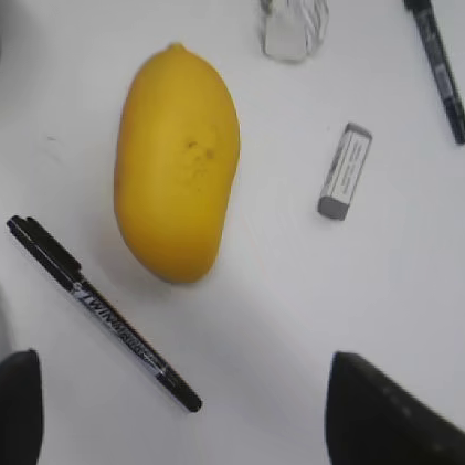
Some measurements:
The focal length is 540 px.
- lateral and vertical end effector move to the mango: left 0.1 centimetres / up 2.3 centimetres
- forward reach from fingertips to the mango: 14.7 centimetres
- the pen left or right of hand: left
